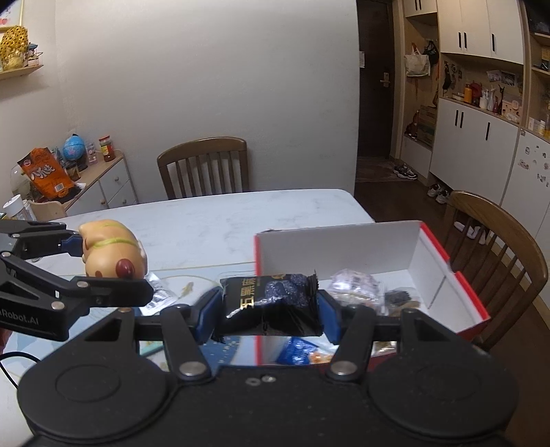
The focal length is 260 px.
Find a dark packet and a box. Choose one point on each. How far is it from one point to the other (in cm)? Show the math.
Dark packet: pixel (279, 304), depth ≈ 12.6 cm
Box: pixel (402, 253), depth ≈ 40.6 cm
Difference across the image ≈ 22.8 cm
Depth difference = 40.6 − 12.6 = 28.0 cm
Total distance = √(difference across the image² + depth difference²) = √(22.8² + 28.0²) = 36.1 cm
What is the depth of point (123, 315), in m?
0.081
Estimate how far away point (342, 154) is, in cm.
131.9
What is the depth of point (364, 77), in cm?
236.9
